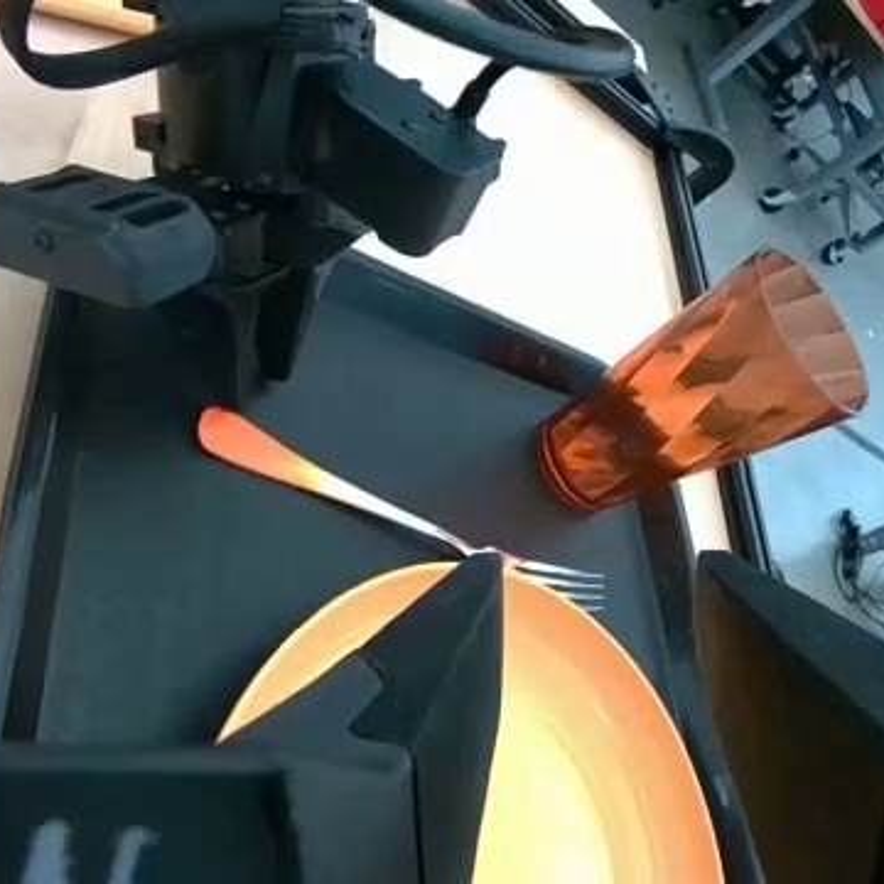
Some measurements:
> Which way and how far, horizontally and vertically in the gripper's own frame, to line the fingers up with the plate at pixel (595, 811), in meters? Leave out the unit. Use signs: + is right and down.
[0.022, 0.225]
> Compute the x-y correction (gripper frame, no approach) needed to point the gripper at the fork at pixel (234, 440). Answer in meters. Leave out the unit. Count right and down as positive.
[-0.125, 0.053]
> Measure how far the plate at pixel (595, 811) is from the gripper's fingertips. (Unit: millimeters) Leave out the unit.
292
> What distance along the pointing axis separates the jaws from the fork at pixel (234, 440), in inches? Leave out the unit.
7.9
